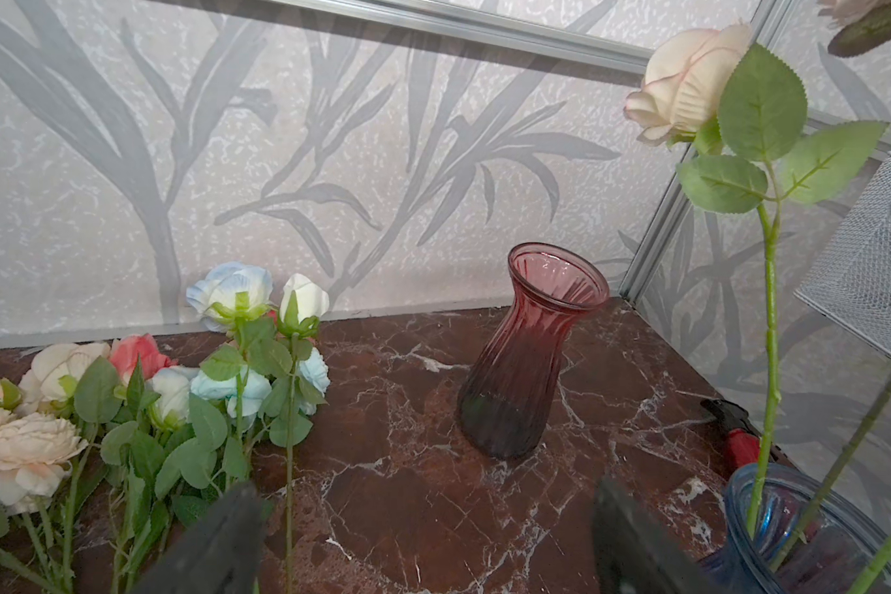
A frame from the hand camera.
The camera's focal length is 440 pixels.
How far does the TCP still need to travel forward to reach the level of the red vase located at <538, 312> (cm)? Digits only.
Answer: 28.1
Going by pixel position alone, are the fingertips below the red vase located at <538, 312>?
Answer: yes
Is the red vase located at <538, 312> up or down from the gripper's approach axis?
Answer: down
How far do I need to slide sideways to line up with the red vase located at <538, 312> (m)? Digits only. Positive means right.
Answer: +0.110
